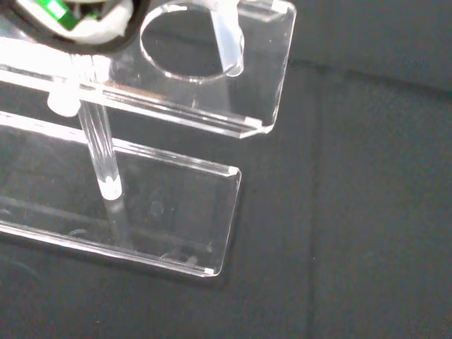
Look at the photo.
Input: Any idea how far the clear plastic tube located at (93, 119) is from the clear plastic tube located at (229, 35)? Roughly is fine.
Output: 103 millimeters
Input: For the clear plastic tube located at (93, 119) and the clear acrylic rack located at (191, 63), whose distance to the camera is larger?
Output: the clear acrylic rack
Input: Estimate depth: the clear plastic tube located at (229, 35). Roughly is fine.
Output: 193 millimeters
